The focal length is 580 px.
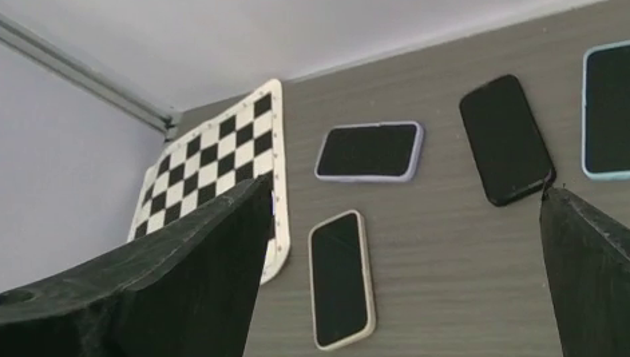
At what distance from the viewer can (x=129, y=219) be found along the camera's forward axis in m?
1.077

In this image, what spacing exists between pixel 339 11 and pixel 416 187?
263 mm

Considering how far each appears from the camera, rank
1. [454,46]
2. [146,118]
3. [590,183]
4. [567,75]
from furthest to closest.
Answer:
[146,118] > [454,46] > [567,75] > [590,183]

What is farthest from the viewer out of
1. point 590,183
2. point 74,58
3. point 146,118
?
point 146,118

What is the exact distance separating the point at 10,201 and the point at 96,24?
288 mm

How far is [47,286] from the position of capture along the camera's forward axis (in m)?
0.090

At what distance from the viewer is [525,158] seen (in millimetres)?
575

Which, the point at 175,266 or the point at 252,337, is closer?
the point at 175,266

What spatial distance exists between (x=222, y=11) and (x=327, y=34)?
145 mm

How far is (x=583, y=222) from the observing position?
0.106 metres

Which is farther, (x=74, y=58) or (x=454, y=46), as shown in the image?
(x=74, y=58)

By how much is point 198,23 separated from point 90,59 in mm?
248

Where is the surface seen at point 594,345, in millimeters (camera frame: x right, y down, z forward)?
(51, 31, 101)

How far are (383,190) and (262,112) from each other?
0.296 m

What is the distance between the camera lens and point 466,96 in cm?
65.9

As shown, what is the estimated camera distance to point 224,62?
0.924 metres

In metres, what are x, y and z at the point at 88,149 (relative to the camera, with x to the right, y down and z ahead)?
(-0.367, -0.052, 1.032)

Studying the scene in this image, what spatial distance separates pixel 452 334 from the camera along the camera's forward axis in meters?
0.563

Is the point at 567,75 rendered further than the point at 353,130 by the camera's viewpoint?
No

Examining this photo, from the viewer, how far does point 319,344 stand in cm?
65.4

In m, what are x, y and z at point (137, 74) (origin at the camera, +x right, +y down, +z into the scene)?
(-0.289, -0.175, 1.009)

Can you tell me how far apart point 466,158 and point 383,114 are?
0.505 feet

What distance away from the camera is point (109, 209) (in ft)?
3.446
